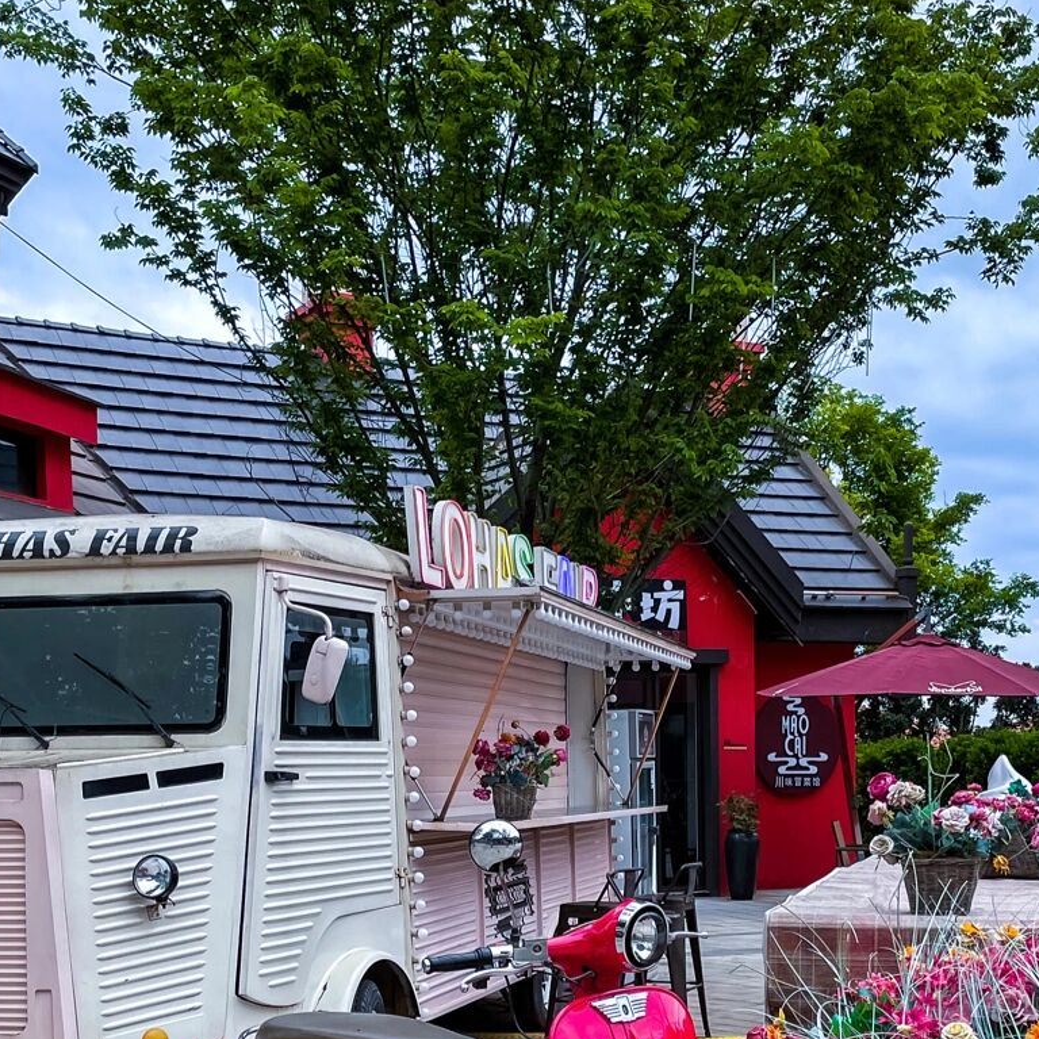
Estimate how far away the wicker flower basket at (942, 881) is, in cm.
839.1
